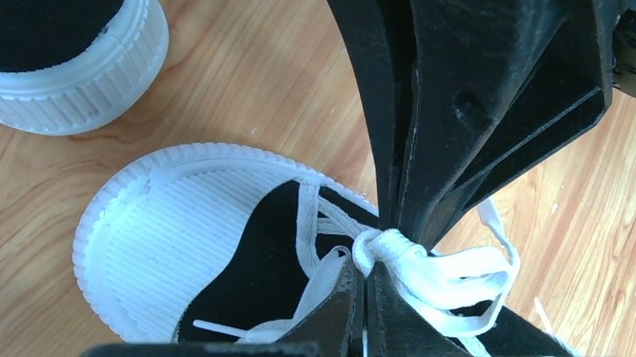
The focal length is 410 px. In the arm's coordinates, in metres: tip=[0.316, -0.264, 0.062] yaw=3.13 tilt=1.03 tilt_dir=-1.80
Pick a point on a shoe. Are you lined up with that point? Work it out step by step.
Shoe: pixel (64, 47)
Spot straight below the gripper: (327, 266)
Error right in the picture ≈ -0.097 m
Error up in the picture ≈ 0.064 m
Picture right, in the arm's axes = (cos(yaw), sin(yaw)) = (cos(3.13), sin(3.13)) = (-1.000, 0.012)
Picture up, in the arm's axes = (-sin(yaw), cos(yaw)) = (-0.012, -1.000)
Move = error right × picture right + error up × picture up = -0.097 × (-1.000, 0.012) + 0.064 × (-0.012, -1.000) = (0.096, -0.065) m
Goal = tip + move = (0.316, -0.264) + (0.096, -0.065) = (0.412, -0.329) m
Distance to move = √(0.096² + (-0.065)²) = 0.116 m
Lined up (within 0.02 m)? 0.116 ≥ 0.02, so no
